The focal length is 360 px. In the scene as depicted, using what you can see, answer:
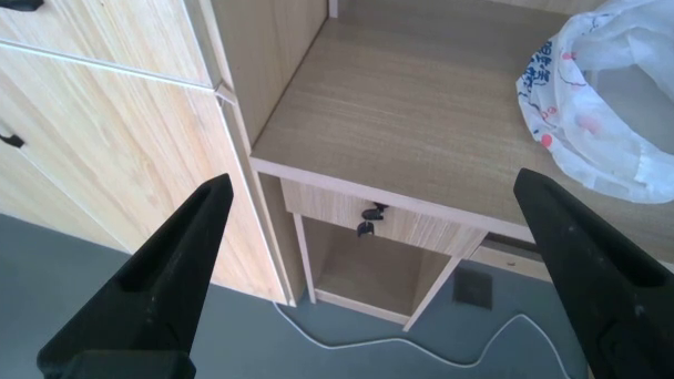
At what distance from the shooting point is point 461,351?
3.193 feet

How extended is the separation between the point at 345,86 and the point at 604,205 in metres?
0.363

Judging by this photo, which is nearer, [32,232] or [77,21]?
[77,21]

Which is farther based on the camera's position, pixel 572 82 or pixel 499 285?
pixel 499 285

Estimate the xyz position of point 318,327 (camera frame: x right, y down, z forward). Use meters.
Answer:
(-0.050, 0.388, 1.007)

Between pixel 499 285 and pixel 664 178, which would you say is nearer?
pixel 664 178

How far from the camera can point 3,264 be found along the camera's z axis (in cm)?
117.0

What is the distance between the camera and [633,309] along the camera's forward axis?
0.246ft

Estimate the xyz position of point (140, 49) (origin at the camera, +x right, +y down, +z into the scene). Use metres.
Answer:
(-0.186, -0.132, 0.347)

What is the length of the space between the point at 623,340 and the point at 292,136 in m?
0.427

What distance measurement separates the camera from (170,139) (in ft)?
1.501

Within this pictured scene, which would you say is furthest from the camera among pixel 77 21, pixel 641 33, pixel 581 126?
pixel 641 33

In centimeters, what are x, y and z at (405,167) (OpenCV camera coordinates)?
(8.5, -2.6, 45.1)

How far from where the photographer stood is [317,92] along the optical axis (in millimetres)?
522

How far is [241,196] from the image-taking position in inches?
20.90

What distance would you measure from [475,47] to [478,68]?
52 mm

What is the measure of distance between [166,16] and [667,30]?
637 mm

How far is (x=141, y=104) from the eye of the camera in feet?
1.367

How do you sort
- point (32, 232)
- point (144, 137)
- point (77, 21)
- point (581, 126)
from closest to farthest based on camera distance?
1. point (77, 21)
2. point (581, 126)
3. point (144, 137)
4. point (32, 232)

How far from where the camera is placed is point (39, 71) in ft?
1.375

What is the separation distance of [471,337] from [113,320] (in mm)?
1083

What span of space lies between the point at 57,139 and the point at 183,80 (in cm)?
32.5

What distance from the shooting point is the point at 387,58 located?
1.862 feet
